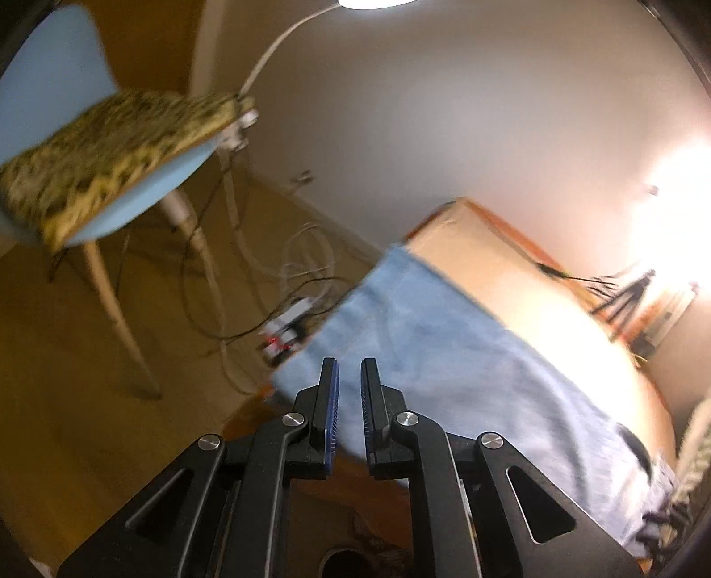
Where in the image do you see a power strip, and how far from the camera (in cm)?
(288, 320), 57.8 cm

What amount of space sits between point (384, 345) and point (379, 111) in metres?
0.667

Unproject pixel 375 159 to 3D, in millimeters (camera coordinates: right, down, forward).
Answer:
(58, -375, 731)

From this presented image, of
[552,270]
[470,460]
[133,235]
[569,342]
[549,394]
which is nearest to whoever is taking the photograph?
[470,460]

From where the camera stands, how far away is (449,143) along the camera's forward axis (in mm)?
590

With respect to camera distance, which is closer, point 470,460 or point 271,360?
point 470,460

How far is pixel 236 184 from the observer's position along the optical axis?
98.0cm

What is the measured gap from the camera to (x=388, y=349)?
0.819 feet

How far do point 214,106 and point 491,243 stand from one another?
1.751 feet

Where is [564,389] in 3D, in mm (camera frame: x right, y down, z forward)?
(285, 134, 276)

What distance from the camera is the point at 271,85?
763 mm

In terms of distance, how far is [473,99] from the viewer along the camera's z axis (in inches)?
19.41

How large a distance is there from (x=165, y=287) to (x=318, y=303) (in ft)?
1.391

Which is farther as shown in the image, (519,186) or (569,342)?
(519,186)

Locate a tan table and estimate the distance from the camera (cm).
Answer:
[511, 266], 45.9 cm

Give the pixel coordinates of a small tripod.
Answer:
[623, 298]

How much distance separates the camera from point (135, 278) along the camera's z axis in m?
0.589

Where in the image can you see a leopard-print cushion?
(109, 146)

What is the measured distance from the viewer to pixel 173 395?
45.8 cm

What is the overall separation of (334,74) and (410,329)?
0.781 meters

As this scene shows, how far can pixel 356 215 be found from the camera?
87.5 cm
